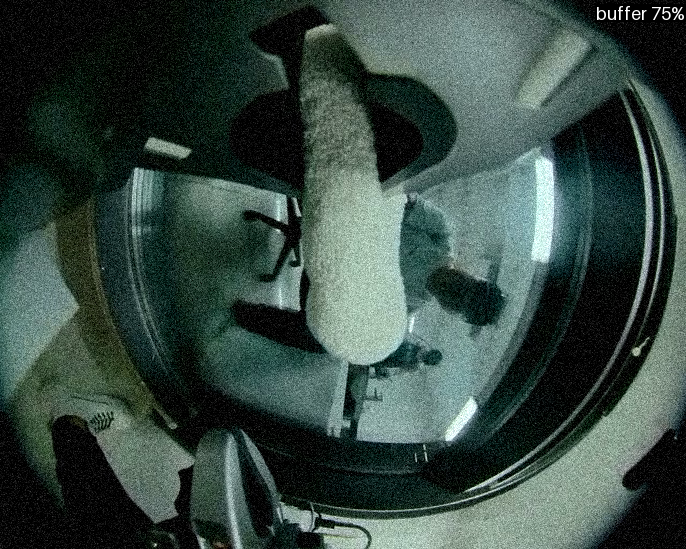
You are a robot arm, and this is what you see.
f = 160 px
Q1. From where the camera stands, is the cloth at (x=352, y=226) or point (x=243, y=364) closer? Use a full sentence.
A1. Depth-wise, of the cloth at (x=352, y=226) and point (x=243, y=364), the nearer is the cloth at (x=352, y=226).

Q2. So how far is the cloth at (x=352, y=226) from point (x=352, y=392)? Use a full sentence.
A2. The distance from the cloth at (x=352, y=226) to point (x=352, y=392) is 170.3 centimeters.

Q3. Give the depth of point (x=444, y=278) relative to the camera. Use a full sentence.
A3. The range from the camera to point (x=444, y=278) is 49.8 centimeters.

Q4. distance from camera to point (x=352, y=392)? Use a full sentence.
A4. Relative to the camera, point (x=352, y=392) sits at a depth of 135.1 centimeters.

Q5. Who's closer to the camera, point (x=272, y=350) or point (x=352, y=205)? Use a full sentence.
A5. The nearer to the camera, of point (x=272, y=350) and point (x=352, y=205), is point (x=352, y=205).

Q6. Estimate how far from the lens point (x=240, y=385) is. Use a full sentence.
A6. In camera coordinates, point (x=240, y=385) has a depth of 44.2 centimeters.

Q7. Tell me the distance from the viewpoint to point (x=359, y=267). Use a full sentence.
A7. Along the camera's viewing axis, point (x=359, y=267) is 8.6 centimeters out.

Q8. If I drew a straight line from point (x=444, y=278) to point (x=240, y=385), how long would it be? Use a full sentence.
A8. Measured point to point, point (x=444, y=278) and point (x=240, y=385) are 79.0 centimeters apart.

